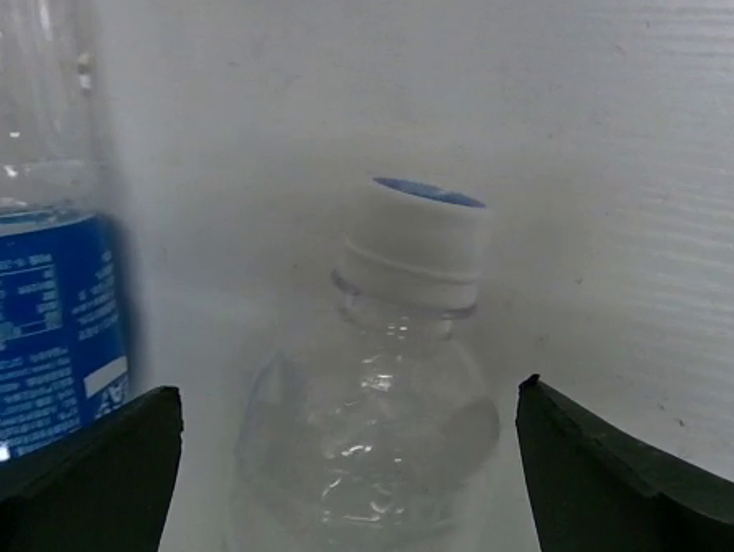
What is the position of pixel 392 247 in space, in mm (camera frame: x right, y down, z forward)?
(7, -7, 171)

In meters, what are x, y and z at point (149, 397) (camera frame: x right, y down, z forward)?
(-0.045, 0.025, 0.133)

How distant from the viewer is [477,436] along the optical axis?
0.175 meters

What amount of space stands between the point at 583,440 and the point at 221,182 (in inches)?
4.91

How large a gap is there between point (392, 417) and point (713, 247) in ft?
0.302

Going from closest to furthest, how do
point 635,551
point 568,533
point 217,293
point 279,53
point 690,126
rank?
point 635,551, point 568,533, point 690,126, point 279,53, point 217,293

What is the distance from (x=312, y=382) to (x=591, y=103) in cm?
10.5

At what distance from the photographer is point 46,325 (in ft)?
0.548

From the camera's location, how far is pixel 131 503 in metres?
0.117

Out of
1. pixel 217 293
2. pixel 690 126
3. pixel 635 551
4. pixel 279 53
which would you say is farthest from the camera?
pixel 217 293

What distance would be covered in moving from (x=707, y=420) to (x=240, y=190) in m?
0.136

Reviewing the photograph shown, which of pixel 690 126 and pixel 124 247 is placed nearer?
pixel 690 126

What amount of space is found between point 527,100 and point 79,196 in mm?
139

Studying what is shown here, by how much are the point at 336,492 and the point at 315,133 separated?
103 millimetres

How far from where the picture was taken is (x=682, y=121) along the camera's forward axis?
14.2 centimetres

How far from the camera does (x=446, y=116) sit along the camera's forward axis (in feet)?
0.525

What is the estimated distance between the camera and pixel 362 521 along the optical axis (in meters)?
0.188

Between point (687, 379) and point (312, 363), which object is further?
point (312, 363)

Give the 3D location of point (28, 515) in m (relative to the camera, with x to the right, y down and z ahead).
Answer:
(-0.045, 0.032, 0.083)

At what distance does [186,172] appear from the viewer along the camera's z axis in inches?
7.44

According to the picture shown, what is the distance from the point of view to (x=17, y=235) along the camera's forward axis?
0.532 feet

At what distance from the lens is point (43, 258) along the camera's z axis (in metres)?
0.165

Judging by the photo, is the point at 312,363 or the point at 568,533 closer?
the point at 568,533
